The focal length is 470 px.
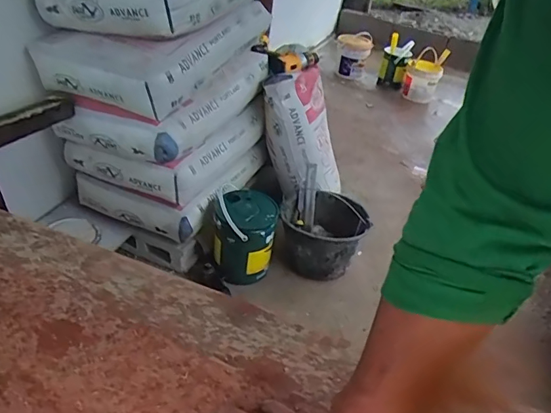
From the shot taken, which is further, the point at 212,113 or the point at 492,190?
the point at 212,113

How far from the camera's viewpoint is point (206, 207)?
1.304 metres

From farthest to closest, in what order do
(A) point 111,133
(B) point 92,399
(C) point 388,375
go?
(A) point 111,133 → (B) point 92,399 → (C) point 388,375

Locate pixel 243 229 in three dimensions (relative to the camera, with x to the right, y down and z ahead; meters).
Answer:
(-0.085, 0.059, 1.221)

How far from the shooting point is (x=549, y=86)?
252mm

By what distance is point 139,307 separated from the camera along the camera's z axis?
1.847ft

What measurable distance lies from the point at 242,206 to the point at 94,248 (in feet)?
2.180

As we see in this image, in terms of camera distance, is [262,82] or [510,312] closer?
[510,312]

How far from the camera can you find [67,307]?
1.801ft

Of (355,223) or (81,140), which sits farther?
(355,223)

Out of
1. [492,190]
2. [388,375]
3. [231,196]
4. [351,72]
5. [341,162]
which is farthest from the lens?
[351,72]

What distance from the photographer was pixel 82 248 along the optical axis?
2.079 feet

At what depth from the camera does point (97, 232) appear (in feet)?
4.213

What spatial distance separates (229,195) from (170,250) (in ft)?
0.750

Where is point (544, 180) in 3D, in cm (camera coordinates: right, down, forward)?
(15.6, -1.5, 27.2)

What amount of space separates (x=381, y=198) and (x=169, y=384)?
5.103ft

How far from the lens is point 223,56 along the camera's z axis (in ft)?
3.779

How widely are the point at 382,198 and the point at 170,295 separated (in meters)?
1.470

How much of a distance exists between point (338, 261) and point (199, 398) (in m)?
0.907

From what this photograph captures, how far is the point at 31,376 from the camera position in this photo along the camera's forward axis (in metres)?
0.471

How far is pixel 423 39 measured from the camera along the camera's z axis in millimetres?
2645

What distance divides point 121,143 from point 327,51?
1989 millimetres

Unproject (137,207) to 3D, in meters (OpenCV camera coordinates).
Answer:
(-0.368, 0.003, 1.248)
